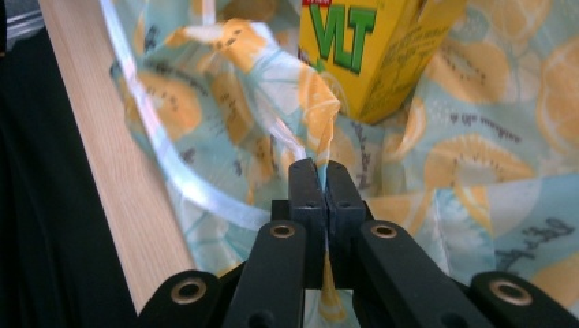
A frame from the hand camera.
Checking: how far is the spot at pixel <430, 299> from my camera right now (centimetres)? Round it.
Depth: 5 cm.
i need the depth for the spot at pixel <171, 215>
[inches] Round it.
Depth: 7 in.
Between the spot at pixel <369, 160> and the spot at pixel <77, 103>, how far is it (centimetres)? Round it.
Looks like 20 cm.
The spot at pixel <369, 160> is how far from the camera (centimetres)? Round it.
About 17 cm from the camera.
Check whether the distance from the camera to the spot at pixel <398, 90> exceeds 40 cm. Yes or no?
no
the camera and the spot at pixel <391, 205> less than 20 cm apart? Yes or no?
yes
